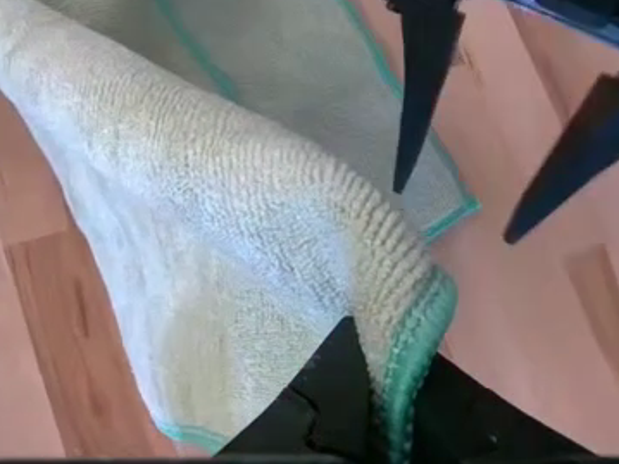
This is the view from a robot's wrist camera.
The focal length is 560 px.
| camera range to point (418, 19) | 20 centimeters |
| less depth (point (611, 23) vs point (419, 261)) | point (419, 261) |
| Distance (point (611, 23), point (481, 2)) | 20 centimeters |
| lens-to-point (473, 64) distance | 33 centimeters |
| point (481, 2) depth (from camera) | 35 centimeters |
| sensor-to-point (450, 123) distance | 32 centimeters |
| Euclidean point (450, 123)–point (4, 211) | 24 centimeters |
